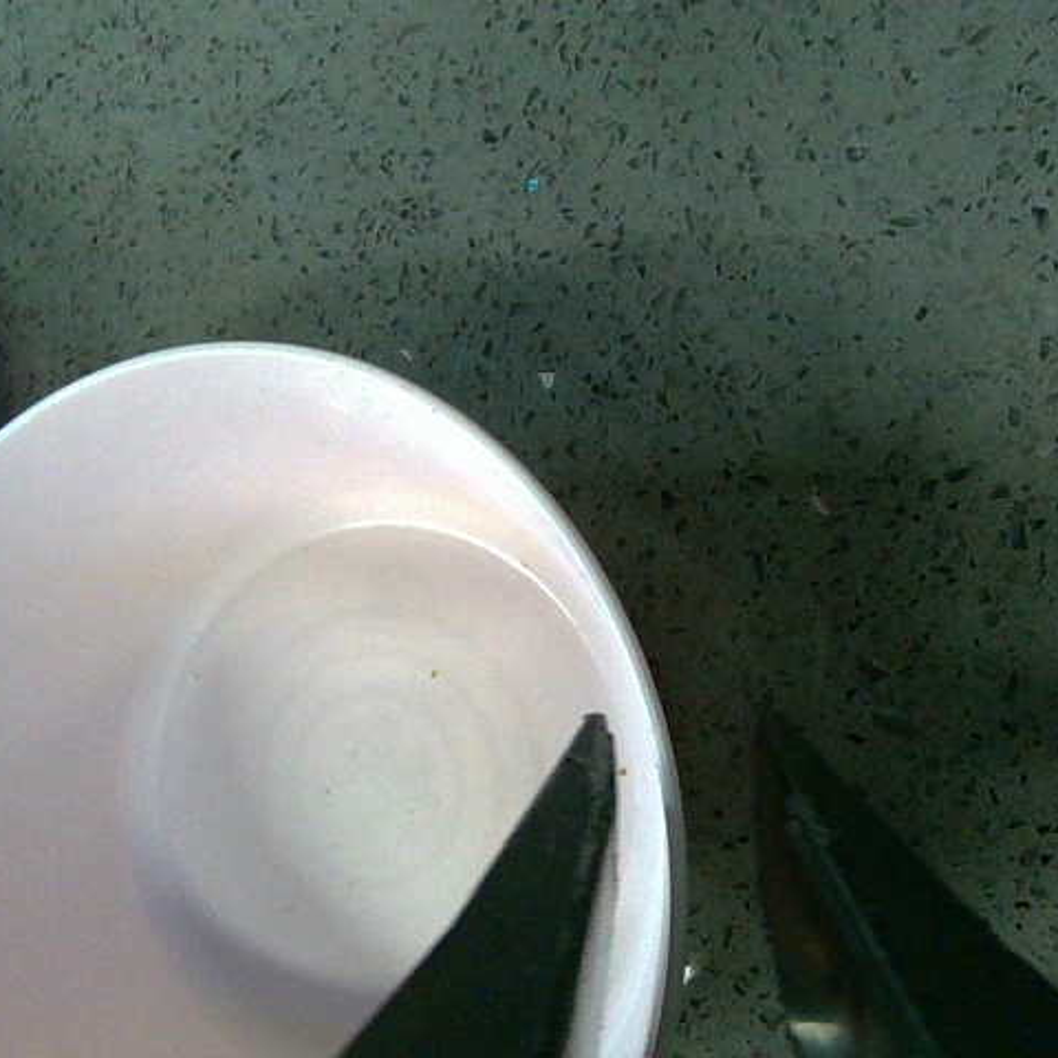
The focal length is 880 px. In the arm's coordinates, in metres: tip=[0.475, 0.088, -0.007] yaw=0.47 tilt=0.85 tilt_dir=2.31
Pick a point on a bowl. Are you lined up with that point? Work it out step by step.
Bowl: at (236, 730)
Going straight down, the gripper lands at: (677, 736)
Offset right in the picture ≈ -0.079 m
Offset up in the picture ≈ 0.002 m
Picture right, in the arm's axes = (cos(yaw), sin(yaw)) = (cos(0.47), sin(0.47)) = (0.892, 0.453)
Picture up, in the arm's axes = (-sin(yaw), cos(yaw)) = (-0.453, 0.892)
Move = offset right × picture right + offset up × picture up = -0.079 × (0.892, 0.453) + 0.002 × (-0.453, 0.892) = (-0.071, -0.034) m
New position = tip + move = (0.475, 0.088) + (-0.071, -0.034) = (0.404, 0.054) m
Length of the move = √((-0.071)² + (-0.034)²) = 0.079 m
Lined up (within 0.02 m)? 0.079 ≥ 0.02, so no
